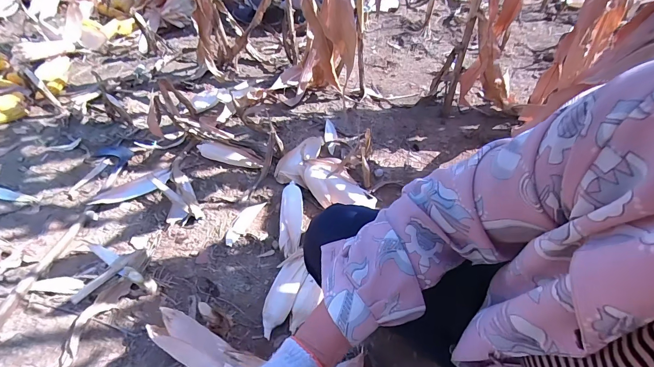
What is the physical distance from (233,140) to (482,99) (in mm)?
900

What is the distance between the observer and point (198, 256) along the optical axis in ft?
2.82

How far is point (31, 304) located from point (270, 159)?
26.29 inches

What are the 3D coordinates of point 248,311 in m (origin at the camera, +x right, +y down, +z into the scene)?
(-0.184, 0.299, 0.781)

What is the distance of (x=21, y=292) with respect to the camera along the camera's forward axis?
0.79m

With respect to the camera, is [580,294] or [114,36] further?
[114,36]

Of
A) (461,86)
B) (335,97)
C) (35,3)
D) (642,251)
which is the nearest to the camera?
(642,251)

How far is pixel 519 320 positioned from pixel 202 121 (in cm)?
101.7

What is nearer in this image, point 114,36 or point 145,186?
point 145,186

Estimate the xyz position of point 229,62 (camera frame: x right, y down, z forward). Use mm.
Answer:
(-409, -510, 1406)

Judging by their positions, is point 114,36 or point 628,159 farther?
point 114,36

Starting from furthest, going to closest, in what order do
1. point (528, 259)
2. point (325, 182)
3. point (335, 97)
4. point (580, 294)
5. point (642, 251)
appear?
point (335, 97) > point (325, 182) > point (528, 259) > point (580, 294) > point (642, 251)

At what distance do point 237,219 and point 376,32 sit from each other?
3.611 ft

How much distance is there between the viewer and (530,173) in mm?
258

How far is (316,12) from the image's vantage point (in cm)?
94.9

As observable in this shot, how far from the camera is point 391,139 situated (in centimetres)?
112.9

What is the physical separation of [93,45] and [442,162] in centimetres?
165.9

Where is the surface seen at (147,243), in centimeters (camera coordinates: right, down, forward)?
(-48.0, 16.1, 89.2)

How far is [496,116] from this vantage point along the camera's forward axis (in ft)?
3.83

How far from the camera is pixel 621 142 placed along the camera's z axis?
0.647ft

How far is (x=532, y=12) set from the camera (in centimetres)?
159.6

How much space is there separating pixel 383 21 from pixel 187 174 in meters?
1.16

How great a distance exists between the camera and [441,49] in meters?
1.40
